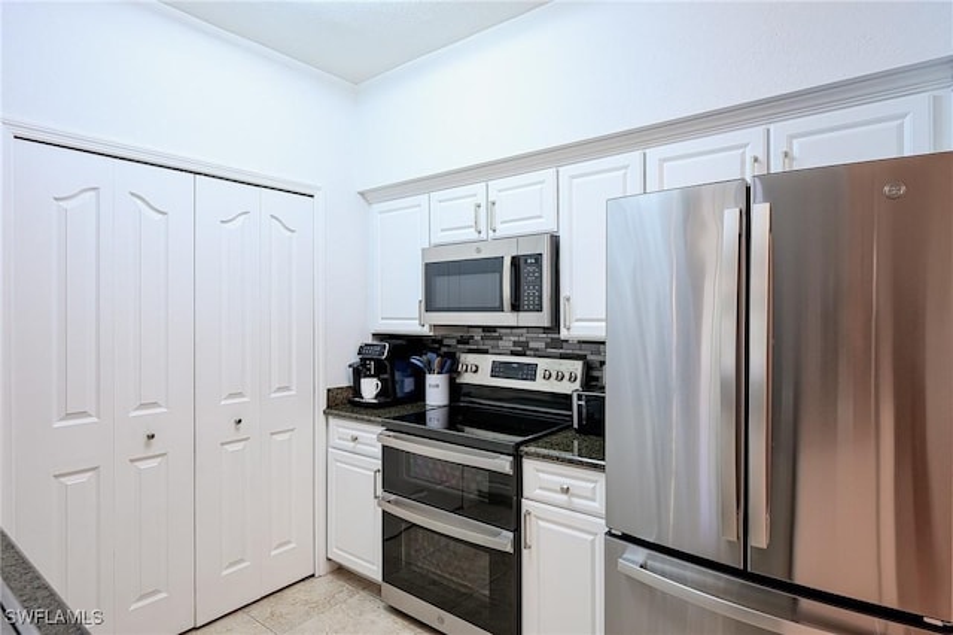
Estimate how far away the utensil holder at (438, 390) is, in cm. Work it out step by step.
Endpoints: (437, 373), (437, 406)
Physical size ≈ 17.9 cm
Apparent size = 406 - 373 = 33 px
Focal length ≈ 530 px
Distance = focal length × physical size / apparent size = 530 × 17.9 / 33 = 287.5 cm
